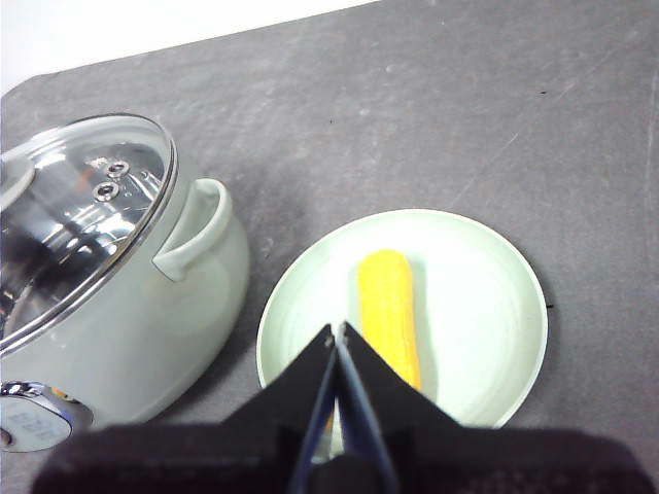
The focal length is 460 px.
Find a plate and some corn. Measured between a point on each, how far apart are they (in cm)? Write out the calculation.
Plate: at (484, 298), depth ~ 33.1 cm
Corn: at (390, 310), depth ~ 31.0 cm
Offset across the image ~ 6.9 cm
Depth offset = 33.1 - 31.0 = 2.1 cm
Distance = sqrt(offset across the image**2 + depth offset**2) = sqrt(6.9**2 + 2.1**2) = 7.2 cm
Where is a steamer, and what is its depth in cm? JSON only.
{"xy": [114, 298], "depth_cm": 27.4}
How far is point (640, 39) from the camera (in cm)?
46.4
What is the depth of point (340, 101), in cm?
56.5
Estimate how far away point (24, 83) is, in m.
0.993
